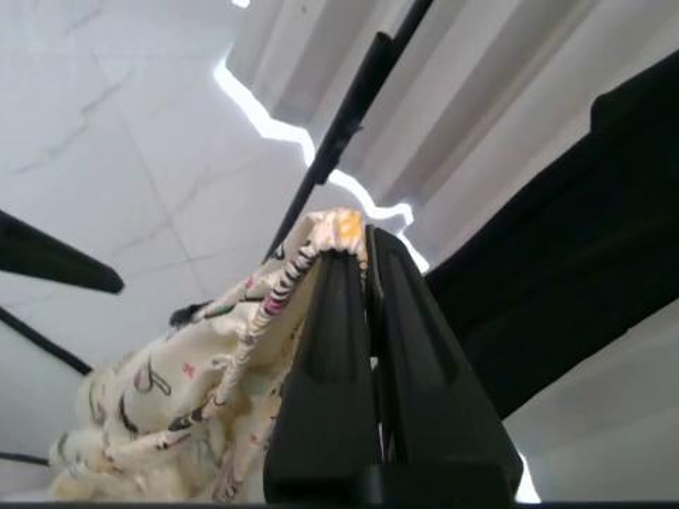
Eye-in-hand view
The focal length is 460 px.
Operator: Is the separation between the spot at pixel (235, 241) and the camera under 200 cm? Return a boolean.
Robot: True
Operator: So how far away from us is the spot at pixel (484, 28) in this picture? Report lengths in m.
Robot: Approx. 0.982 m
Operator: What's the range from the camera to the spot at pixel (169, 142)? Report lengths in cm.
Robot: Approx. 130.5 cm
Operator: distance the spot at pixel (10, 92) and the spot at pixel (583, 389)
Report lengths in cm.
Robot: Approx. 156.8 cm
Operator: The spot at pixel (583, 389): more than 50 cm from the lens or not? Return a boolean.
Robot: True
